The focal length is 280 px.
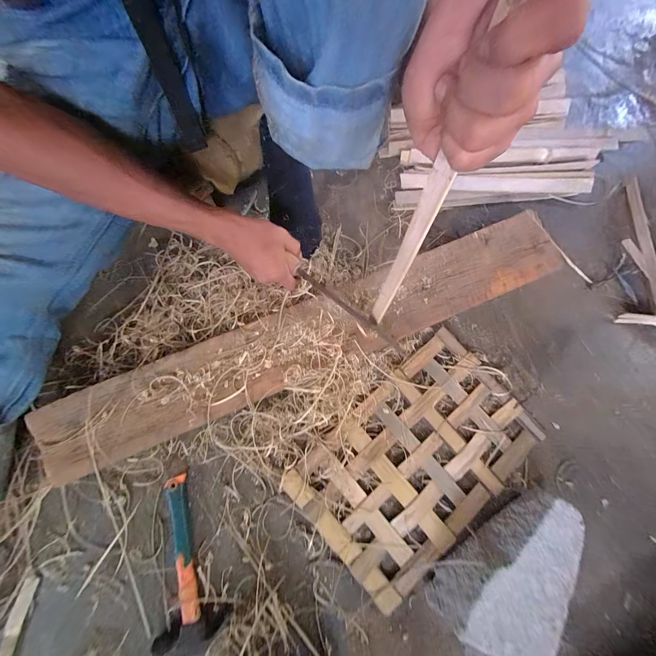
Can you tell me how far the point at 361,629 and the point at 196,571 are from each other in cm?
24.0

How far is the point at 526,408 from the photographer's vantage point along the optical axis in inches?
17.53

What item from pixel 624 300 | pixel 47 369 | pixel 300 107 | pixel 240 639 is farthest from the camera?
pixel 624 300

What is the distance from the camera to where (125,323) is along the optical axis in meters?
0.46

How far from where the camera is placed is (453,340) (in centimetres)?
46.4

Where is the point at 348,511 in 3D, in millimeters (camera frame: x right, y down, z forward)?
(29, 265, 403)

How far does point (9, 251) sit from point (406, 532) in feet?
2.00

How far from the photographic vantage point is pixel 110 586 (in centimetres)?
38.4

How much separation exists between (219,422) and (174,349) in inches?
5.33

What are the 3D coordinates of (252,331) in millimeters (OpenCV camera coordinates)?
(-113, 5, 418)

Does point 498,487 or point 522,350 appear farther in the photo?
point 522,350

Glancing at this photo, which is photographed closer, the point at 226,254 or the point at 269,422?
the point at 269,422

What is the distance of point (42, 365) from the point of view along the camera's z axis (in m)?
0.41

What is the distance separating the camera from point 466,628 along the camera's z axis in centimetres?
32.8

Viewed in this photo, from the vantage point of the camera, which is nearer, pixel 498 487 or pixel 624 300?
pixel 498 487

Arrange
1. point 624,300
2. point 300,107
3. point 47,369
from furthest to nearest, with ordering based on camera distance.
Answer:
point 624,300, point 47,369, point 300,107

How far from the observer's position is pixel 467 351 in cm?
45.6

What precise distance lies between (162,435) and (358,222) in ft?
1.52

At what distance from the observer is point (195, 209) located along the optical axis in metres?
0.32

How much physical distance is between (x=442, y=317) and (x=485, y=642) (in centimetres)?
39.7

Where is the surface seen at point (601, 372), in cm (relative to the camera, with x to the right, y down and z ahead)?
(45.3, 7.3, 46.2)

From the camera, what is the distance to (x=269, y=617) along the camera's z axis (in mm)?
375

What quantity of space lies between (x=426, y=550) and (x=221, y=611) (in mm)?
293
